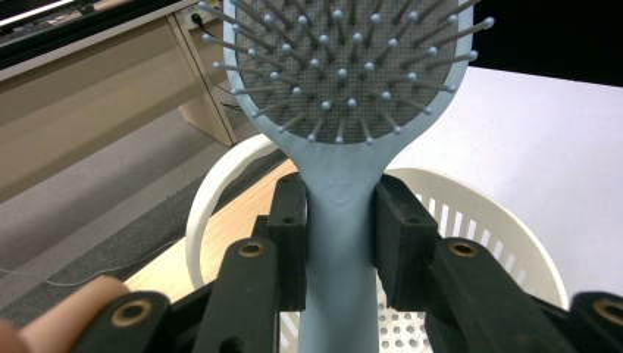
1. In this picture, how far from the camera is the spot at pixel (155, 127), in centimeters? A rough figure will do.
The spot at pixel (155, 127) sits about 217cm away.
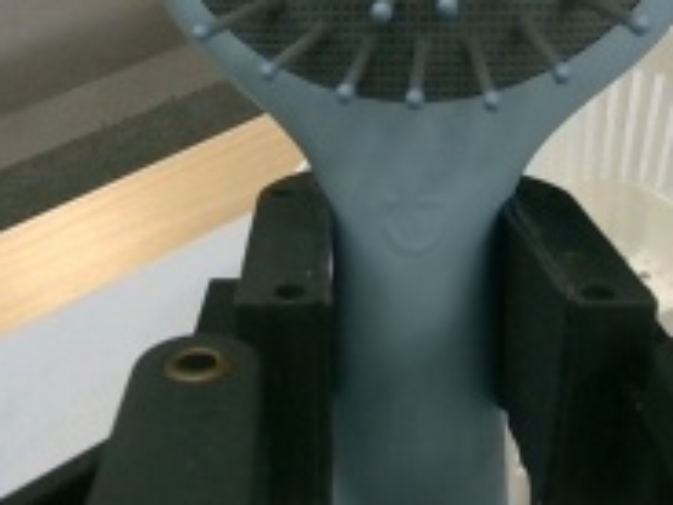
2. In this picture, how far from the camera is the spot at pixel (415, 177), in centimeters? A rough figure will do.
The spot at pixel (415, 177) sits about 8cm away.
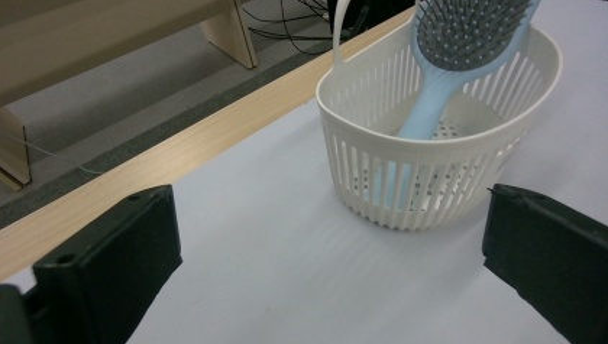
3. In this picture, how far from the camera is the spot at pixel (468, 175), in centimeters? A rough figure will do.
The spot at pixel (468, 175) sits about 18cm away.
